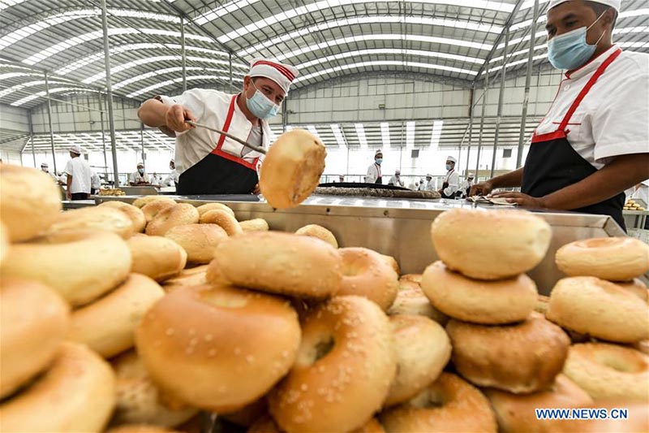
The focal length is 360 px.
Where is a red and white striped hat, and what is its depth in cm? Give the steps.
Location: (273, 71)
Opposite edges: (250, 64), (294, 79)
Apparent span = √((294 - 250)² + (79 - 64)²) = 46 px
True span ≈ 19.5 cm
Depth = focal length × true span / apparent span = 360 × 19.5 / 46 = 152.6 cm
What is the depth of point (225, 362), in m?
0.43
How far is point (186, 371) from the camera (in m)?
0.43
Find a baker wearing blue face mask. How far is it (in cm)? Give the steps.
Location: (225, 115)
Opposite edges: (177, 171), (292, 67)
Apparent span = √((292 - 177)² + (171 - 67)²) = 155 px
True span ≈ 66.4 cm
Depth = focal length × true span / apparent span = 360 × 66.4 / 155 = 154.2 cm
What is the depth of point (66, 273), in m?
0.47
